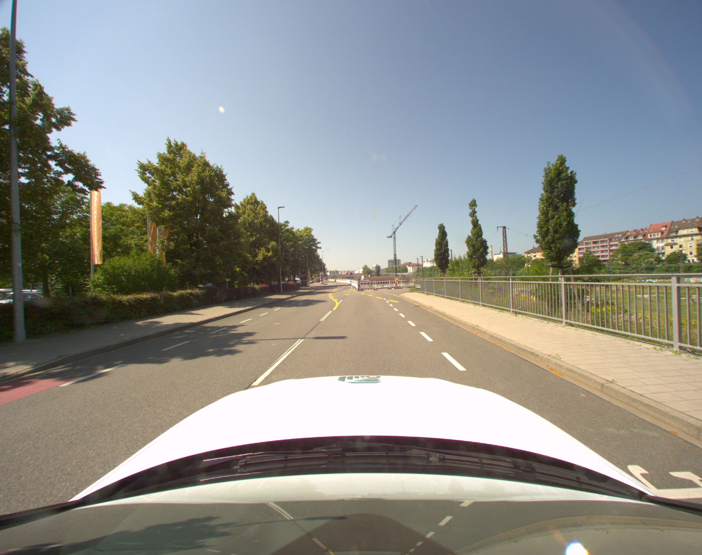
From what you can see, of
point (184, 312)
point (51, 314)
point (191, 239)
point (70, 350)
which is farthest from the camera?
point (191, 239)

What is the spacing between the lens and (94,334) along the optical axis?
7812 mm

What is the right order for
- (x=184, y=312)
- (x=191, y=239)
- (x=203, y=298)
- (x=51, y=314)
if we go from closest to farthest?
(x=51, y=314)
(x=184, y=312)
(x=203, y=298)
(x=191, y=239)

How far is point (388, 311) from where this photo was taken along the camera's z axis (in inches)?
473

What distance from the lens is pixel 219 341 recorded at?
23.1 ft

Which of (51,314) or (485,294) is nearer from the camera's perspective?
(51,314)

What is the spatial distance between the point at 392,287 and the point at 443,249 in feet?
37.8

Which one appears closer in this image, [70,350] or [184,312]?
[70,350]

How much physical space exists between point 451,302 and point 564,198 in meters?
6.57

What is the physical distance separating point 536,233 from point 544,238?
1.22ft

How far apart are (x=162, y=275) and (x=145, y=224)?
198 inches

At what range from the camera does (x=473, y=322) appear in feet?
26.3

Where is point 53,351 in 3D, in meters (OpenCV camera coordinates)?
(-6.99, 1.71, 6.07)

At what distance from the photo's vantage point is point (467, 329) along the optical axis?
24.4 feet

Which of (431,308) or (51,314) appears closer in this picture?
(51,314)

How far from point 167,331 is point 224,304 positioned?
8.98m

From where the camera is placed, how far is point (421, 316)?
10088 mm

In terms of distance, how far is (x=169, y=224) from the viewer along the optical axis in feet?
54.0

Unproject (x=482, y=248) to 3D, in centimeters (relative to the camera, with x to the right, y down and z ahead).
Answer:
(771, -164, 1600)

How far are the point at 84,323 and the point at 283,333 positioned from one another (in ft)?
23.3

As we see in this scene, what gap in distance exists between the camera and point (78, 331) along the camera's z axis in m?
8.36

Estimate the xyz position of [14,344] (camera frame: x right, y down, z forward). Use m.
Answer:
(-8.69, 1.71, 6.68)

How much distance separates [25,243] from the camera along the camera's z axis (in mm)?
7436
